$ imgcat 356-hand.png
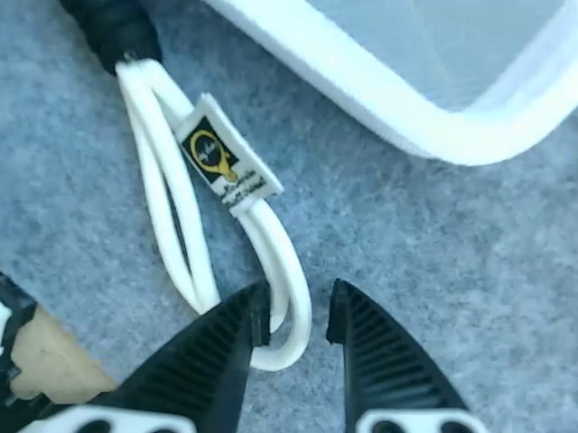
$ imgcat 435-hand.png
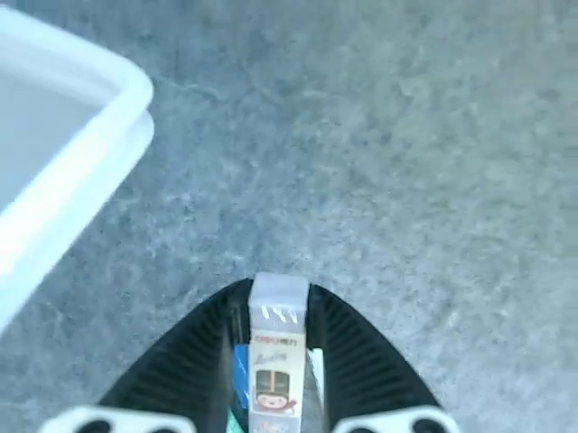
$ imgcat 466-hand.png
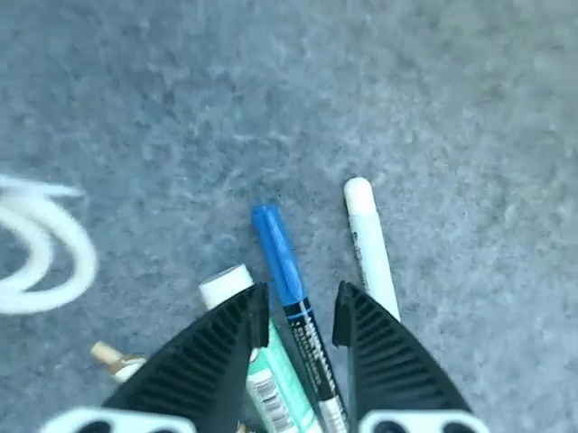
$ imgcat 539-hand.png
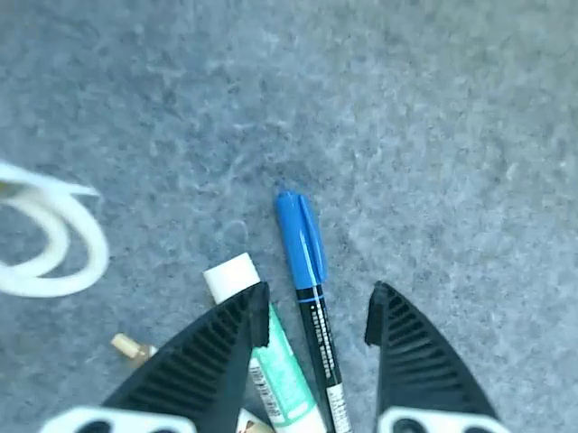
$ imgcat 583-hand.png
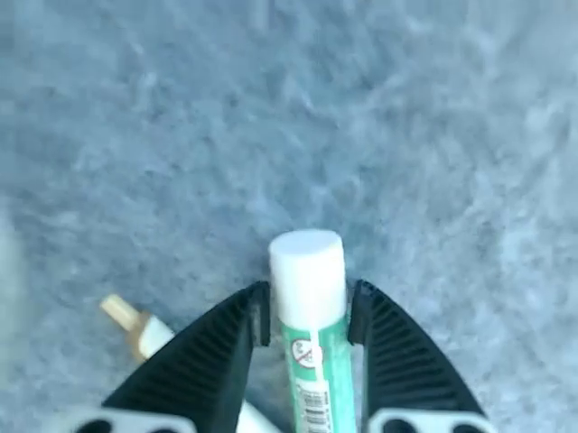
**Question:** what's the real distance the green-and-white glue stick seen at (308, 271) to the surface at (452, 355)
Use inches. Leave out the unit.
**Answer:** 2.5

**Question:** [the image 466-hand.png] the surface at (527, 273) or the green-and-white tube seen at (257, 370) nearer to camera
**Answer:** green-and-white tube seen at (257, 370)

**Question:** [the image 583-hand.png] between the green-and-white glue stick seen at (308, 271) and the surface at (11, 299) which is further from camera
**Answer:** surface at (11, 299)

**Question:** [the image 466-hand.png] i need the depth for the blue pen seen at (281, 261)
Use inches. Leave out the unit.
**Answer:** 6.3

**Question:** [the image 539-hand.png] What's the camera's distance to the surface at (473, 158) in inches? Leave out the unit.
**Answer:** 7.0

